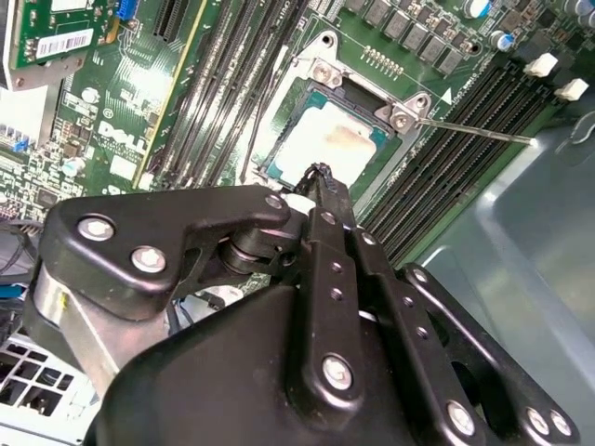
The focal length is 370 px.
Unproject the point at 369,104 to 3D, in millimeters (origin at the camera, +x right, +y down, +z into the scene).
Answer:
(37, -59, 188)

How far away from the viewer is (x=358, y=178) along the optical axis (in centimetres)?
20.9

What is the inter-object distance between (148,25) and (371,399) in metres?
0.18

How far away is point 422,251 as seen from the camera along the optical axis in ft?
0.77

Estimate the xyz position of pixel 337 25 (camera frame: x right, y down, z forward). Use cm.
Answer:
(1.9, -9.0, 16.9)

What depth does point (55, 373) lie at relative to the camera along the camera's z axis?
241 millimetres

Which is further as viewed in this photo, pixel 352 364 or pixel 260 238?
pixel 260 238

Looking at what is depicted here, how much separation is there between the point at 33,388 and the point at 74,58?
0.668ft

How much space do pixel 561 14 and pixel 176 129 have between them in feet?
0.62

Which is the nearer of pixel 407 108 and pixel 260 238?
pixel 260 238

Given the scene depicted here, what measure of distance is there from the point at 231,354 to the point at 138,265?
0.079 ft

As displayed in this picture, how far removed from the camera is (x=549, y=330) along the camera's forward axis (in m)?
0.14

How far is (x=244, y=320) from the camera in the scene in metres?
0.08

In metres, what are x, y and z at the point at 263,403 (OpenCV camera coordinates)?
(-0.005, 0.031, 0.061)

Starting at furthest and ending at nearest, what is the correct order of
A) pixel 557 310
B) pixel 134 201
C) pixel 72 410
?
pixel 72 410 → pixel 557 310 → pixel 134 201

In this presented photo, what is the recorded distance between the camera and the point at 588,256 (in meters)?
0.14

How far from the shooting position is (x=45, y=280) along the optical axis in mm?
74

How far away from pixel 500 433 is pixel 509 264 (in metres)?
0.11

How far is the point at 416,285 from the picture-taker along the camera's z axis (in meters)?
0.12

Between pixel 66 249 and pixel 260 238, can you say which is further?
pixel 260 238

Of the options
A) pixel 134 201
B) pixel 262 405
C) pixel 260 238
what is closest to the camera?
pixel 262 405

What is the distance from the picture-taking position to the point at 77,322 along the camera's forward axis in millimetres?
70
